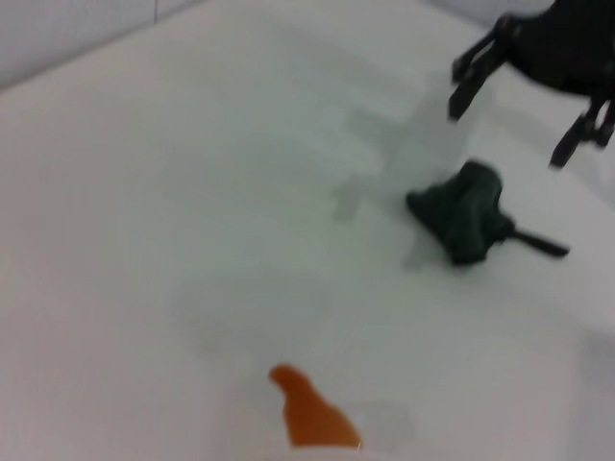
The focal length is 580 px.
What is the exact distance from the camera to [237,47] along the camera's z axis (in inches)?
24.80

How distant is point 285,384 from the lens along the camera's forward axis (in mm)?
359

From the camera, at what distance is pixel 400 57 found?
2.351 ft

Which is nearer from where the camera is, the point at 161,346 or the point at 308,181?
the point at 161,346

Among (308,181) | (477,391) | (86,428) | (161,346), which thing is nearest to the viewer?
(86,428)

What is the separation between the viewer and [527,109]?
2.309ft

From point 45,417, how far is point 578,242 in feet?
1.512

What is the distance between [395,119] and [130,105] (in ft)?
0.872

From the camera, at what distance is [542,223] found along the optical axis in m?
0.549

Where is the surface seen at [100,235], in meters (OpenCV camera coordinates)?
(-0.137, 0.002, 0.401)

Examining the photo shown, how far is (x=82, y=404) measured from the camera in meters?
0.318

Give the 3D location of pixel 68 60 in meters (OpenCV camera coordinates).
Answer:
(-0.211, -0.158, 0.536)

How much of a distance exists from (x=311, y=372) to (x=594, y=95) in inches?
9.86

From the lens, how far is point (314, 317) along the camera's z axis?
0.400 meters

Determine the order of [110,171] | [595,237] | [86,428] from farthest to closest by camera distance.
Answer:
[595,237]
[110,171]
[86,428]

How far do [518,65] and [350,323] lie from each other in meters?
0.209

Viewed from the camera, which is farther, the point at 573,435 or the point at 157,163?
the point at 157,163

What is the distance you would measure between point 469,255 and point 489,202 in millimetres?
70

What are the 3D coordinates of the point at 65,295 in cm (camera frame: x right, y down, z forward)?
(-14.5, 3.8, 36.2)

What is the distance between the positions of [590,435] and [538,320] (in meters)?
0.093

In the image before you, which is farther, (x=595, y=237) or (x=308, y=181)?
(x=595, y=237)

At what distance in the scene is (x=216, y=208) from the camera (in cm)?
44.9

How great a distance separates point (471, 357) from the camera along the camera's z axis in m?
0.413
